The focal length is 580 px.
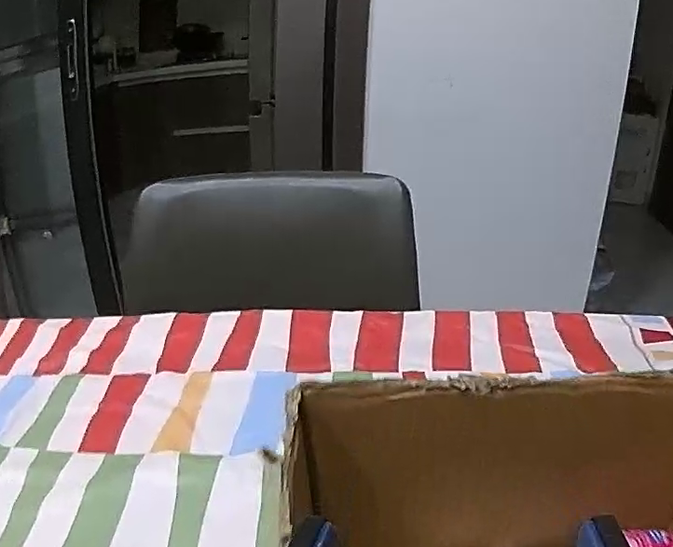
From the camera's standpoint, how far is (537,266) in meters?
1.385

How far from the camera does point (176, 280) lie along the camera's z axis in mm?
710

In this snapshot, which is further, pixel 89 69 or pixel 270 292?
pixel 89 69

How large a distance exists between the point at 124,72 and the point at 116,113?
265mm

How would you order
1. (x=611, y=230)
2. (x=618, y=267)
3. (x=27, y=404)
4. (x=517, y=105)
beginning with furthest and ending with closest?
(x=611, y=230), (x=618, y=267), (x=517, y=105), (x=27, y=404)

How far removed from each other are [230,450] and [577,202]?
3.756ft

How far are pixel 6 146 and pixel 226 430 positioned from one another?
4.736 ft

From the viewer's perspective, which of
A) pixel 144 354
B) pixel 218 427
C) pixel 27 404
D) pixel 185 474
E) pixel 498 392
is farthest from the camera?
pixel 144 354

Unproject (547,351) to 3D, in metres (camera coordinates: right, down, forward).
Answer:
(0.204, 0.074, 0.526)

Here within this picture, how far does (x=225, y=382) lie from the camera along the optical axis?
502mm

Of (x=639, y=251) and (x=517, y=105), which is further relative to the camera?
(x=639, y=251)

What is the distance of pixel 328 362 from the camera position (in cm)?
52.3

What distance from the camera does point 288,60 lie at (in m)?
1.403

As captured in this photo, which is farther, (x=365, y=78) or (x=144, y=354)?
(x=365, y=78)

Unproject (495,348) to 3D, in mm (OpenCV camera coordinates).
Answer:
(153, 72, 533)

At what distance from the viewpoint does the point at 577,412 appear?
0.247 meters

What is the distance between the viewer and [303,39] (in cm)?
133.9

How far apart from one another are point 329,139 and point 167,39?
2620 millimetres

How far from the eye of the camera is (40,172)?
149.5cm

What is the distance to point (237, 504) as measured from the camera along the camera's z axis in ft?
1.216

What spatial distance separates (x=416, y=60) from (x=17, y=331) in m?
0.950

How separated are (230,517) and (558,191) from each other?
1168mm

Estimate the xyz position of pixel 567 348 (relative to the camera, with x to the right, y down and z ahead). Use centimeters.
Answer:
(22.8, 7.1, 53.2)
